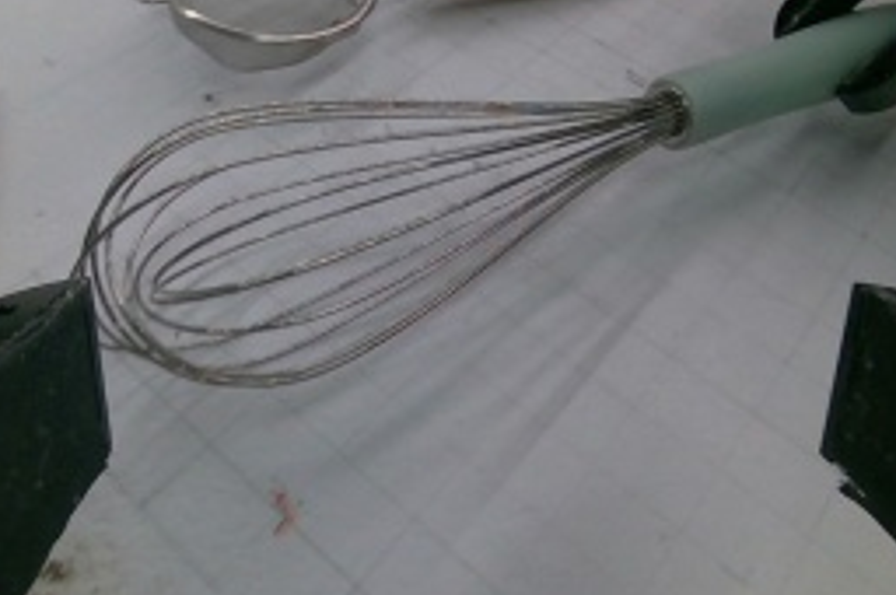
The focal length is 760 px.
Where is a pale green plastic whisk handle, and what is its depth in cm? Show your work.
Location: (782, 78)
Endpoints: (782, 40), (804, 106)
Size in pixels = sqrt((804 - 782)^2 + (106 - 40)^2) = 70 px
Actual size: about 2.1 cm
Depth = focal length * actual size / size in pixels = 760 * 2.1 / 70 = 22.8 cm
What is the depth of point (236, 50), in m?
0.239
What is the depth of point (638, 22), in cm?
28.5
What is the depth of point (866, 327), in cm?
8.8
